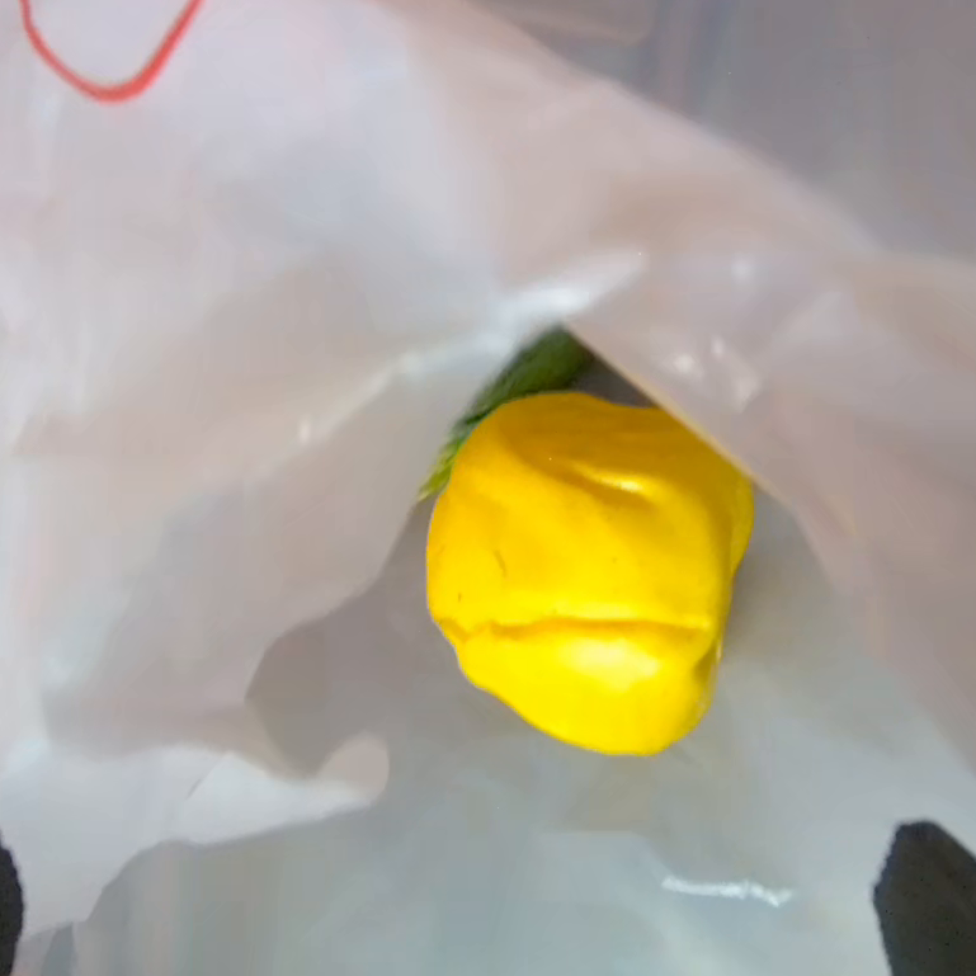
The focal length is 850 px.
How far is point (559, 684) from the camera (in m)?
0.175
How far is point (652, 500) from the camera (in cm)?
17.0
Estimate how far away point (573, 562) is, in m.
0.171
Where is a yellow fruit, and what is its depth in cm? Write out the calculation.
Location: (593, 512)
Opposite edges: (540, 729), (621, 405)
Apparent span = √((621 - 540)² + (729 - 405)²) = 334 px
Real span ≈ 6.7 cm
Depth = focal length · real span / apparent span = 850 · 6.7 / 334 = 17.1 cm
